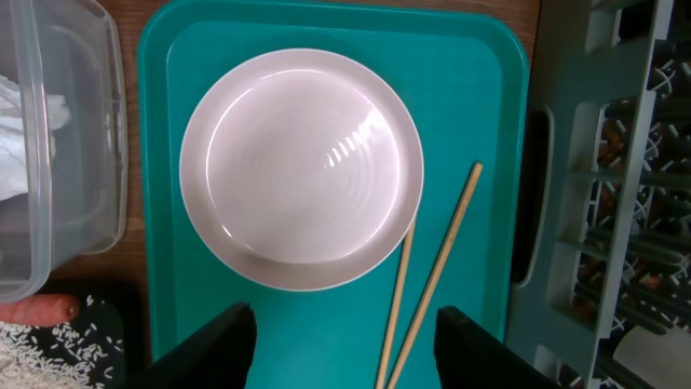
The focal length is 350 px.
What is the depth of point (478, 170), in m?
0.301
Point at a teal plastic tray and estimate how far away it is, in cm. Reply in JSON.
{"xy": [447, 57], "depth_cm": 29.0}
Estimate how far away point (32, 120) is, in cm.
16.7
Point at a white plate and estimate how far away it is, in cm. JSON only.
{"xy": [300, 155], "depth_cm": 28.2}
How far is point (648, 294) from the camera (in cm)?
30.7
